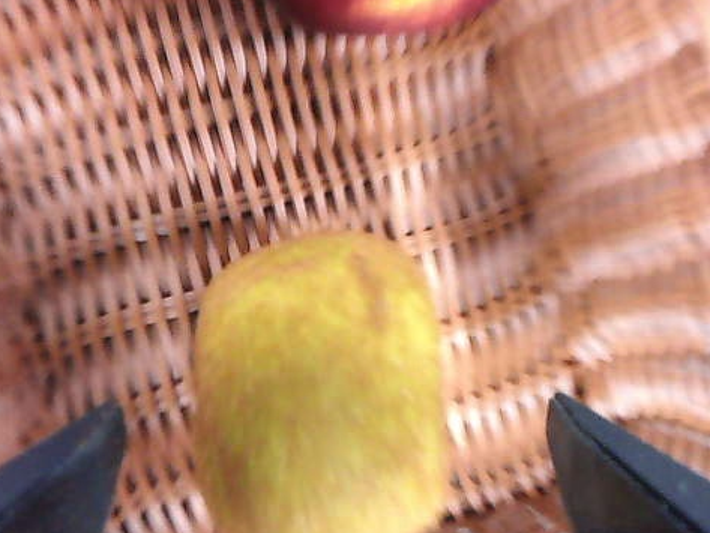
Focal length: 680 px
(1) Does the camera see the brownish-yellow oval fruit at x=320, y=404 from a shorter distance than the spot at pixel x=395, y=204?
Solution: yes
(2) Work out how far the spot at pixel x=197, y=182 is from the camera's viewpoint. Reply in plain English.
Solution: 17.3 cm, roughly.
(3) whats closer to the camera the spot at pixel x=305, y=439 or the spot at pixel x=481, y=56
Reply in plain English.
Solution: Closer: the spot at pixel x=305, y=439
(4) The spot at pixel x=30, y=171 — depth? Reply in plain English.
Solution: The depth is 16.9 cm.
